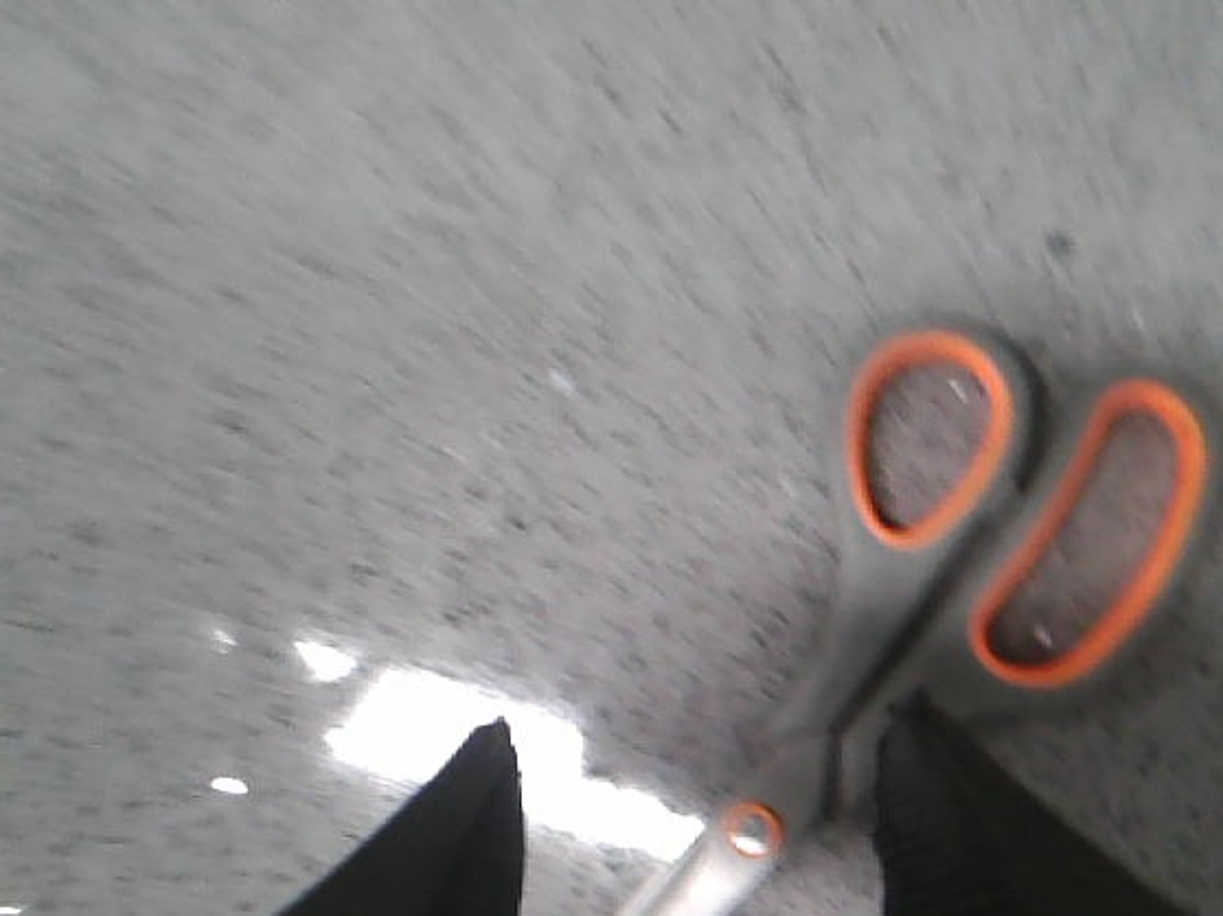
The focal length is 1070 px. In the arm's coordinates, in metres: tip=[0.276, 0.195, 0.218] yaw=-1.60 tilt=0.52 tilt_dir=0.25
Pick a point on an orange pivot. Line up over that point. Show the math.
Orange pivot: at (750, 829)
Where the gripper would land: (792, 725)
Gap right in the picture ≈ -0.008 m
Gap up in the picture ≈ -0.018 m
Picture right, in the arm's axes = (cos(yaw), sin(yaw)) = (cos(-1.60), sin(-1.60)) = (-0.029, -1.000)
Picture up, in the arm's axes = (-sin(yaw), cos(yaw)) = (1.000, -0.029)
Move = gap right × picture right + gap up × picture up = -0.008 × (-0.029, -1.000) + (-0.018) × (1.000, -0.029) = (-0.018, 0.009) m
Goal = tip + move = (0.276, 0.195) + (-0.018, 0.009) = (0.258, 0.204) m
Length of the move = √((-0.018)² + 0.009²) = 0.02012 m
Lined up before moving (within 0.02 m)? 0.02012 ≥ 0.02, so no
